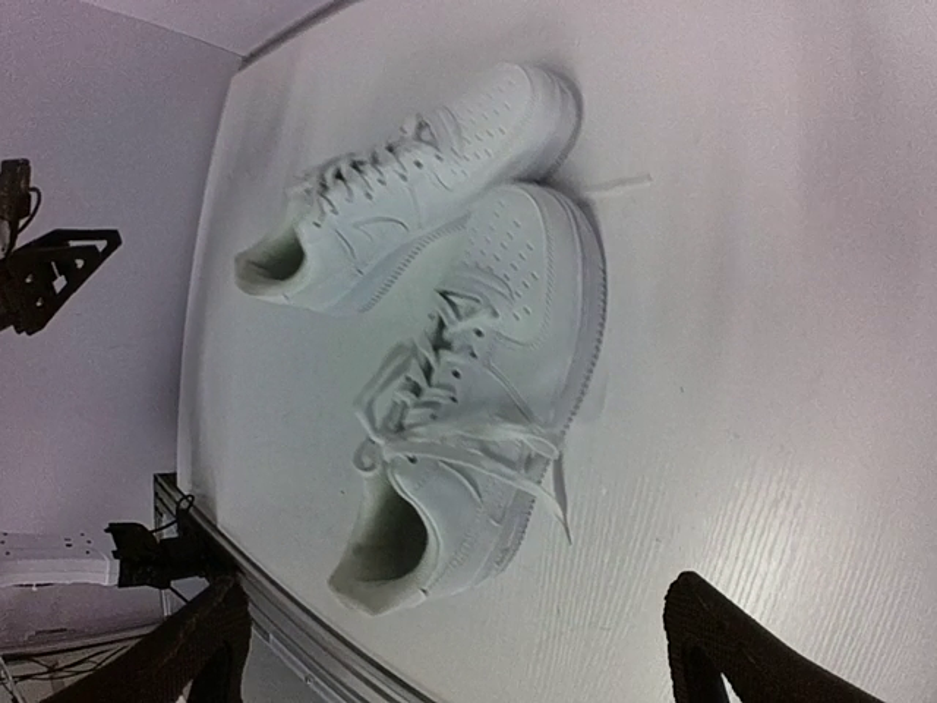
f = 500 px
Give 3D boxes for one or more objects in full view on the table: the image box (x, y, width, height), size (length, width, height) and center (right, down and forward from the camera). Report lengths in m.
white sneaker: [329, 185, 277, 429], [0.259, 0.110, 0.104], [-0.002, 0.027, 0.302] m
white sneaker: [236, 64, 344, 251], [0.268, 0.065, 0.110], [-0.049, -0.109, 0.343] m

